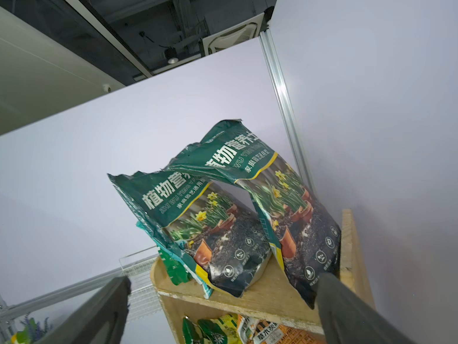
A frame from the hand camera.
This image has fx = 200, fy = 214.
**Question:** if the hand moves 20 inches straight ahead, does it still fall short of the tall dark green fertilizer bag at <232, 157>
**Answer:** no

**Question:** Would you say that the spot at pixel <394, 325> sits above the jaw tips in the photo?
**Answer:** no

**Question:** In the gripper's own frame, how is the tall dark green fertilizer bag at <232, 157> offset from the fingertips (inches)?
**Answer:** 0.7 right, 1.7 down, 9.9 forward

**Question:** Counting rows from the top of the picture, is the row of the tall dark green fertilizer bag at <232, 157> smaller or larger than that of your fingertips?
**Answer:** smaller

